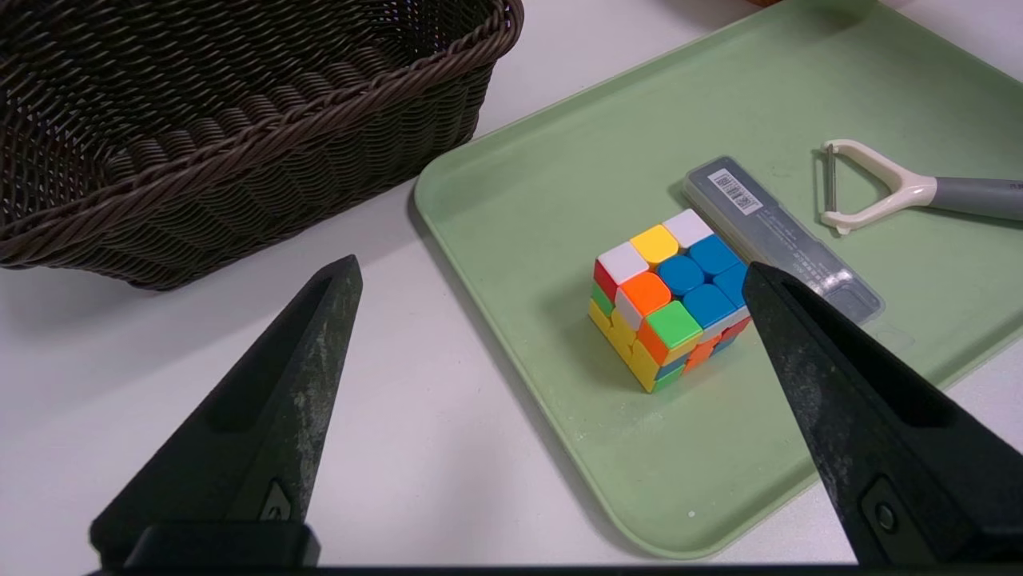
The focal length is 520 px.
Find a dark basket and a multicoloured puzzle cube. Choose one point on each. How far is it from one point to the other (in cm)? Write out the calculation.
Dark basket: at (214, 118), depth ~ 37.2 cm
Multicoloured puzzle cube: at (669, 314), depth ~ 21.9 cm
Difference across the image ~ 31.4 cm
Depth difference = 37.2 - 21.9 = 15.3 cm
Distance = sqrt(difference across the image**2 + depth difference**2) = sqrt(31.4**2 + 15.3**2) = 34.9 cm
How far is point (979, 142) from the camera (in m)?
0.32
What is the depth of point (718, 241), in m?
0.24
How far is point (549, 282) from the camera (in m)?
0.30
